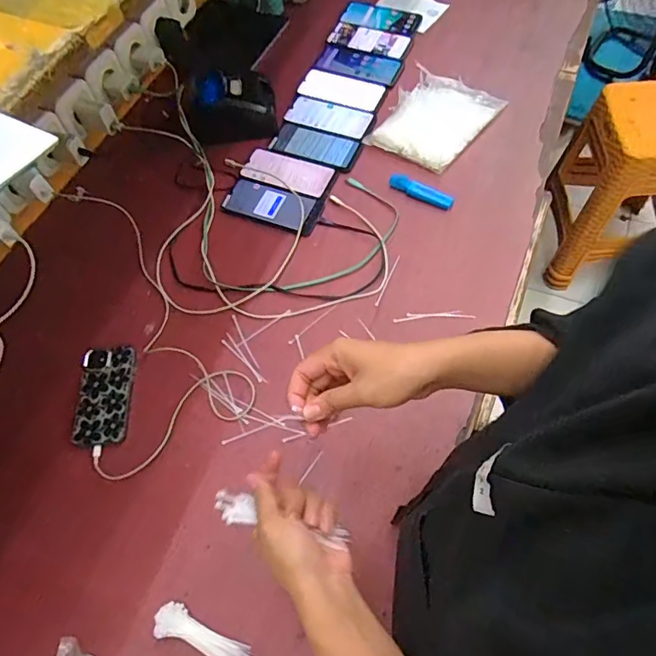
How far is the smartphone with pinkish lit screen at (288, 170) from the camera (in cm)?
87.2
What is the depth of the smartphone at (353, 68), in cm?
100.9
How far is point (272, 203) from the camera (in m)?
0.844
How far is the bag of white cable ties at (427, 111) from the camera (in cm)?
91.4
